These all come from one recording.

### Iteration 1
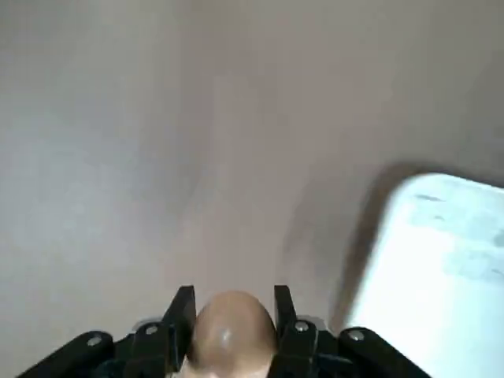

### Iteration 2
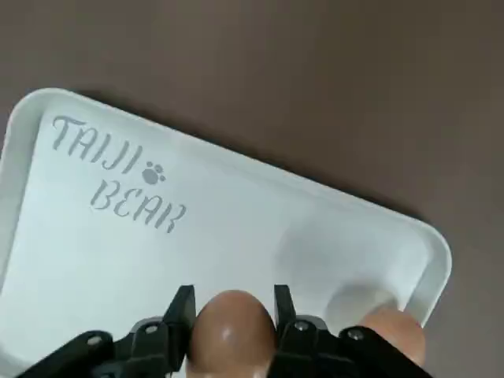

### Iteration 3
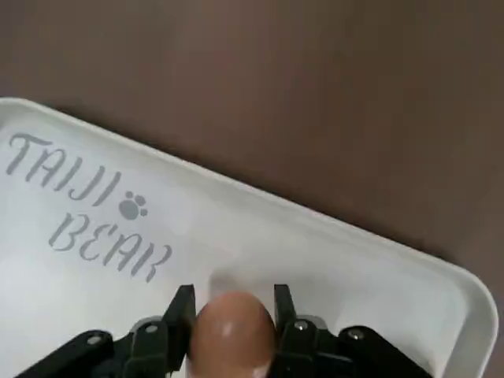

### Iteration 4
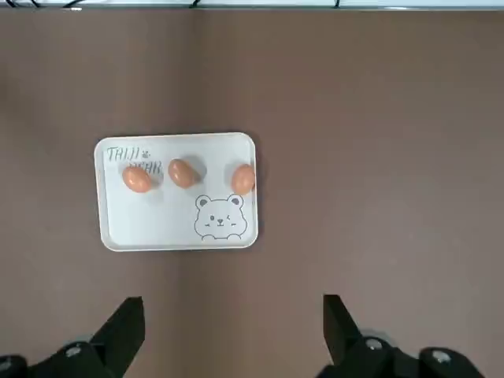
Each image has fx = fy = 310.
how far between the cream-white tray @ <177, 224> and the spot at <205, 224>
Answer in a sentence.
The spot at <205, 224> lies at a distance from the cream-white tray @ <177, 224> of about 5.6 cm.
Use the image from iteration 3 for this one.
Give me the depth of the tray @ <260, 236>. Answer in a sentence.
In camera coordinates, the tray @ <260, 236> has a depth of 17.2 cm.
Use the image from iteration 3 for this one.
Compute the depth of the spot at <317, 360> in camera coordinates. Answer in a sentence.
From where the picture was taken, the spot at <317, 360> is about 9.1 cm away.
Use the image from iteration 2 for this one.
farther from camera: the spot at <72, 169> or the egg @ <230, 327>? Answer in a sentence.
For the spot at <72, 169> versus the egg @ <230, 327>, the deeper object is the spot at <72, 169>.
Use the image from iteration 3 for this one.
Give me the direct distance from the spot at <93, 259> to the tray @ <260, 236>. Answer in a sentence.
Measured in 3D, the distance from the spot at <93, 259> to the tray @ <260, 236> is 9.4 cm.
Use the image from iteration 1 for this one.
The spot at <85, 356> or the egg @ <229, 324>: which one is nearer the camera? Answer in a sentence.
When the spot at <85, 356> and the egg @ <229, 324> are compared by distance to the camera, the closer is the spot at <85, 356>.
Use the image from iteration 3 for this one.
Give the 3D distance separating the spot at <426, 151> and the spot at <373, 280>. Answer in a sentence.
In the real scene, the spot at <426, 151> and the spot at <373, 280> are separated by 8.1 cm, point to point.
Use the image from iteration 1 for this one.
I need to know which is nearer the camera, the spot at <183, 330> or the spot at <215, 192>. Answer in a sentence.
Between the spot at <215, 192> and the spot at <183, 330>, the nearer to the camera turns out to be the spot at <183, 330>.
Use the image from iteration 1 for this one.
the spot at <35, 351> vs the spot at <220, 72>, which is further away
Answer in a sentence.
For the spot at <35, 351> versus the spot at <220, 72>, the deeper object is the spot at <35, 351>.
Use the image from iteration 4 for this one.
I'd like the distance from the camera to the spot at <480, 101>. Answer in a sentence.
The distance between the lens and the spot at <480, 101> is 56.6 cm.
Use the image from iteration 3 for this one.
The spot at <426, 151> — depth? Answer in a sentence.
From where the picture was taken, the spot at <426, 151> is about 17.7 cm away.
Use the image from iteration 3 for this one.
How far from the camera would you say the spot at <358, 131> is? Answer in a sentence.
From where the picture was taken, the spot at <358, 131> is about 17.6 cm away.
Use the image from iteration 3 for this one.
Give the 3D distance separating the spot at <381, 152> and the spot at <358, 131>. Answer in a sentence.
The spot at <381, 152> and the spot at <358, 131> are 1.9 cm apart.
